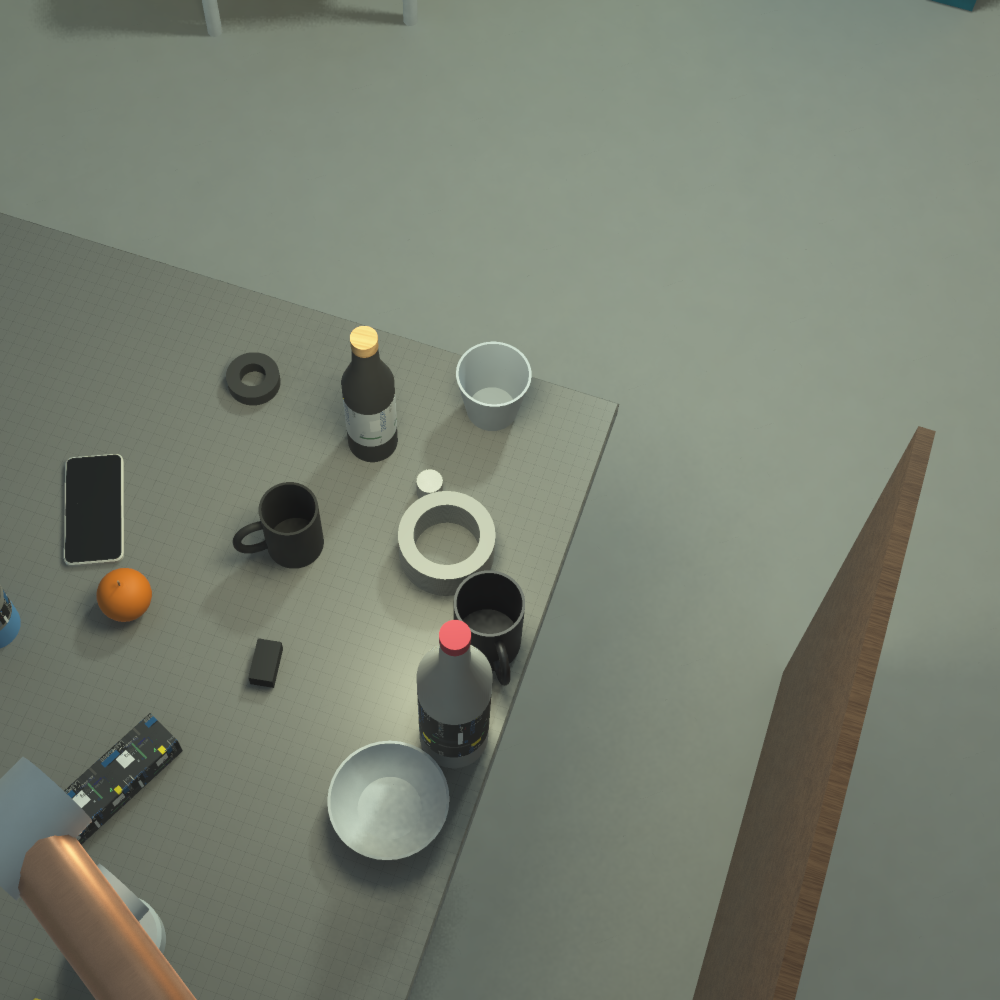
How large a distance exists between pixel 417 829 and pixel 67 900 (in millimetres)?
667

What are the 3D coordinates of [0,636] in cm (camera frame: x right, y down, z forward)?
(-55.4, 15.1, 174.4)

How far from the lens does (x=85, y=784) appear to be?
1.661 metres

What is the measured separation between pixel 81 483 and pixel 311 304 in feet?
3.269

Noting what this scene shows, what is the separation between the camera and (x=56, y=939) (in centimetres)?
105.5

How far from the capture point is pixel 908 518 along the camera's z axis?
1.727 metres

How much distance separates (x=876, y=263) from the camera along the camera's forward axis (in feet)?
9.369

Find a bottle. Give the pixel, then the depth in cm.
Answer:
[369,399], 175.7 cm

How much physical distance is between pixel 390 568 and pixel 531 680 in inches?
27.91

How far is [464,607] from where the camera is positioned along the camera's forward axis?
5.792 feet

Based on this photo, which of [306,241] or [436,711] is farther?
[306,241]

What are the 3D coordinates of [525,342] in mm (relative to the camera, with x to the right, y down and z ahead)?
(45, -276, 2758)

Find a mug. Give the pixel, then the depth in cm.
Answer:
(492, 614), 179.9 cm

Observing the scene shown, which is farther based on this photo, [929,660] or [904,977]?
[929,660]

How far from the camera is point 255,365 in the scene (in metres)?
1.924

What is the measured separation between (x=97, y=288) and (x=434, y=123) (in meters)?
1.146

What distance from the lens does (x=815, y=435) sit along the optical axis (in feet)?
8.833

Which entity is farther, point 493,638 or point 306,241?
point 306,241

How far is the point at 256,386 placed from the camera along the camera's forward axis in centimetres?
190.6
